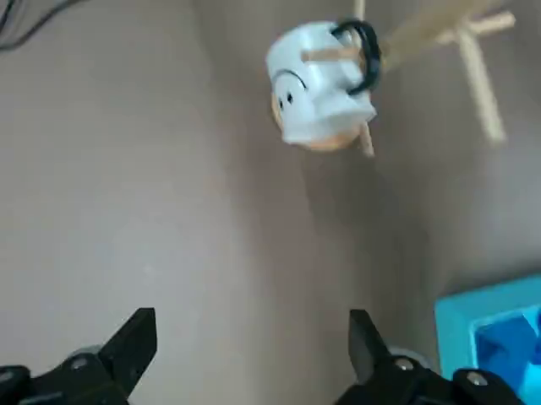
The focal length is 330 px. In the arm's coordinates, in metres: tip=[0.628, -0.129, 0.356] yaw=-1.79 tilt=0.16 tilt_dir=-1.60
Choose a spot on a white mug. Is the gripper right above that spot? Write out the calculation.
White mug: at (317, 84)
Going straight down, the gripper lands at: (233, 218)
Gap right in the picture ≈ 0.069 m
Gap up in the picture ≈ 0.145 m
Picture right, in the arm's axes = (cos(yaw), sin(yaw)) = (cos(-1.79), sin(-1.79)) = (-0.217, -0.976)
Picture up, in the arm's axes = (-sin(yaw), cos(yaw)) = (0.976, -0.217)
Move = gap right * picture right + gap up * picture up = 0.069 * (-0.217, -0.976) + 0.145 * (0.976, -0.217) = (0.127, -0.099) m
Goal = tip + move = (0.628, -0.129) + (0.127, -0.099) = (0.755, -0.228) m
Distance to move = sqrt(0.127^2 + (-0.099)^2) = 0.161 m
Lined up (within 0.02 m)? 0.161 >= 0.02, so no
